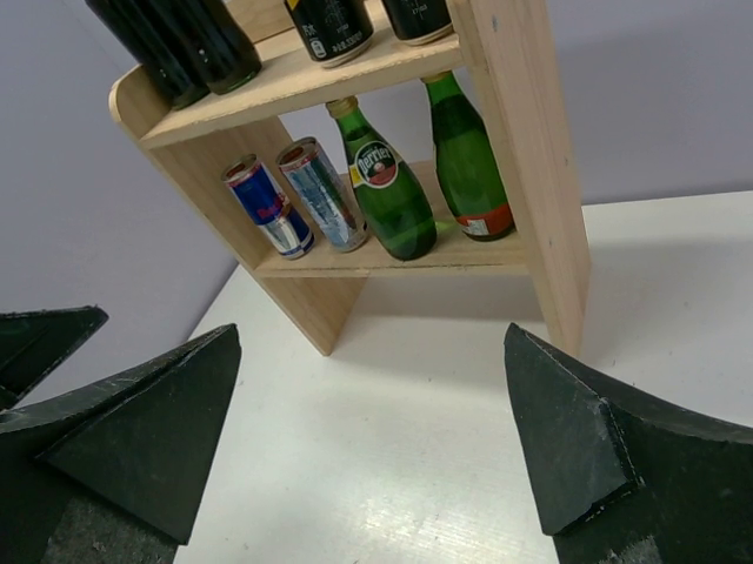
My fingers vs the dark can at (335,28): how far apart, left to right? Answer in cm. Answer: left 3.5 cm
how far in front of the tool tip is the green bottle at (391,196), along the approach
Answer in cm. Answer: roughly 26.4 cm
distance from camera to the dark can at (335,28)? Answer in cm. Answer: roughly 34.2 cm
